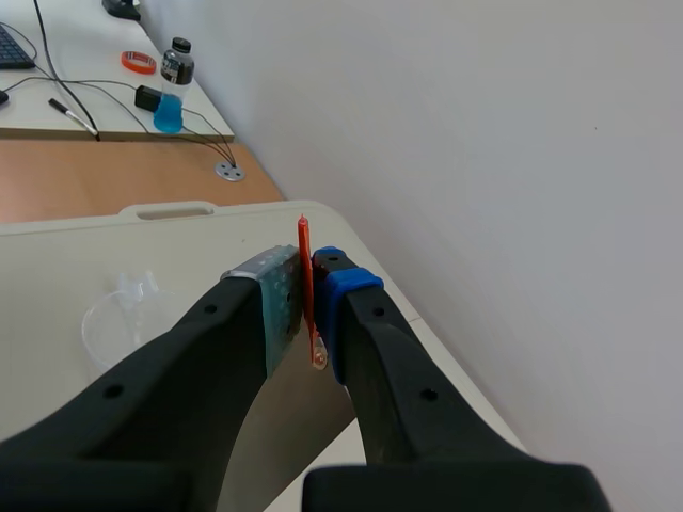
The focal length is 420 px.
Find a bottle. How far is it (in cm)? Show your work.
Location: (176, 64)
Endpoints: (166, 132), (183, 39)
Size in pixels = √((183 - 166)² + (132 - 39)²) = 95 px
Physical size ≈ 22.5 cm
Distance from the camera = focal length · physical size / size in pixels = 420 · 22.5 / 95 = 99.5 cm
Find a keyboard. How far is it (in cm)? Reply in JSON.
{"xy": [22, 61], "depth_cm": 95.7}
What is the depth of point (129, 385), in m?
0.06
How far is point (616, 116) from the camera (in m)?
0.53
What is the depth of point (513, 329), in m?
0.68
